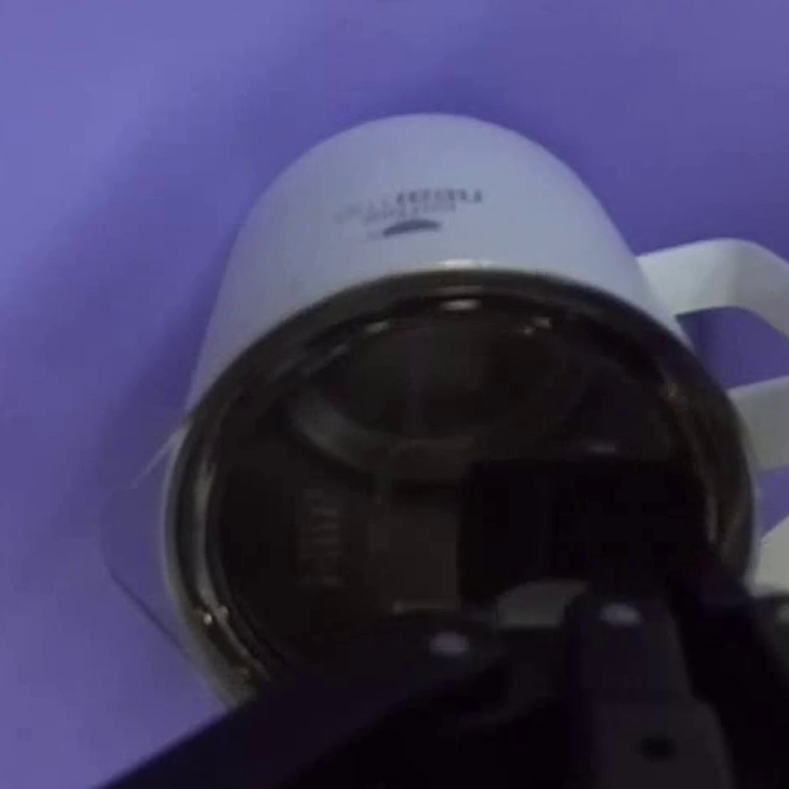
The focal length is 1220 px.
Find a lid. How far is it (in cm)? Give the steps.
Position in the image: (443, 370)
Endpoints: (168, 521), (718, 385)
Size in the image = sqrt((718 - 168)^2 + (521 - 385)^2) = 567 px
Actual size ≈ 7.8 cm
Depth = focal length * actual size / size in the image = 1220 * 7.8 / 567 = 16.8 cm
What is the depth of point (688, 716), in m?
0.102
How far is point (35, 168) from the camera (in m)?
0.249
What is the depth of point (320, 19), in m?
0.239
